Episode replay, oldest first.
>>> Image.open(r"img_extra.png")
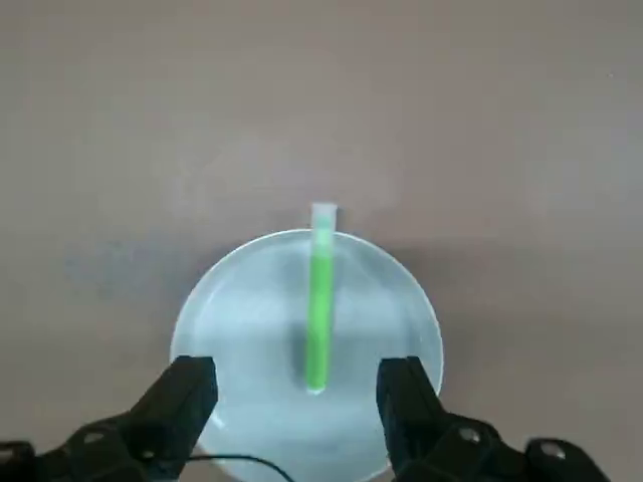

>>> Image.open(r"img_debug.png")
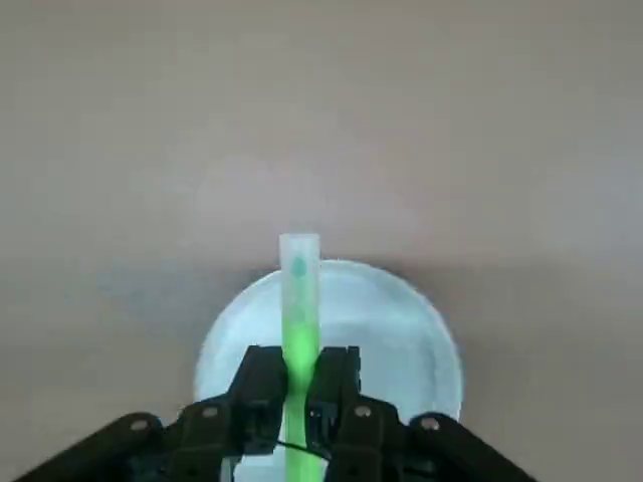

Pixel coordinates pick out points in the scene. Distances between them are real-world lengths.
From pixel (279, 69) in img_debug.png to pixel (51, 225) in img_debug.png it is 8.2 inches.
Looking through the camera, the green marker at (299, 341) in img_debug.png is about 5.2 inches away.
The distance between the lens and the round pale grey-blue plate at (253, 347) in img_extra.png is 10.9 inches.
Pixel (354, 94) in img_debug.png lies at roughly 11.4 inches from the camera.
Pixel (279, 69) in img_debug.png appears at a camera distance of 11.4 inches.
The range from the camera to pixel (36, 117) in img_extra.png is 10.5 inches.
